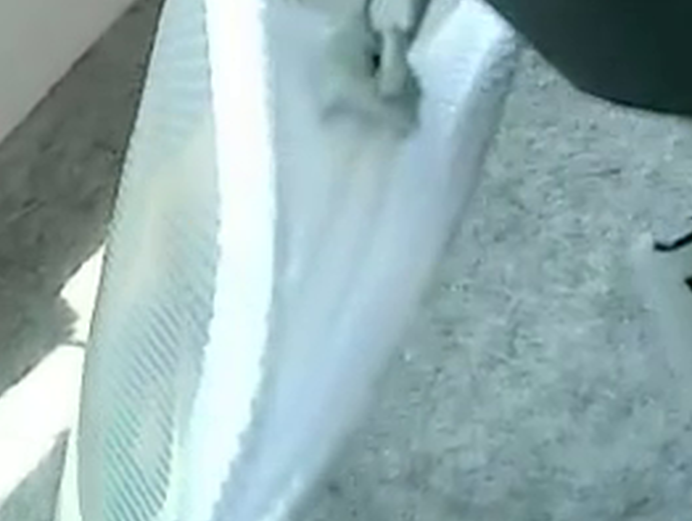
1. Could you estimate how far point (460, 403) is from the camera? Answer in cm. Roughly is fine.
I'd estimate 28 cm.
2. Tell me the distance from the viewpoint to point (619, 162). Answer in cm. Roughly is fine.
I'd say 31 cm.
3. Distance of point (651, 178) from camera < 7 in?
nope
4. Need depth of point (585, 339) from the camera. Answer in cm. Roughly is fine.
Close to 28 cm.
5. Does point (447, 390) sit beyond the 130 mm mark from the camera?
yep
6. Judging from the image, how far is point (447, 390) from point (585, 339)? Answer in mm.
The distance is about 33 mm.
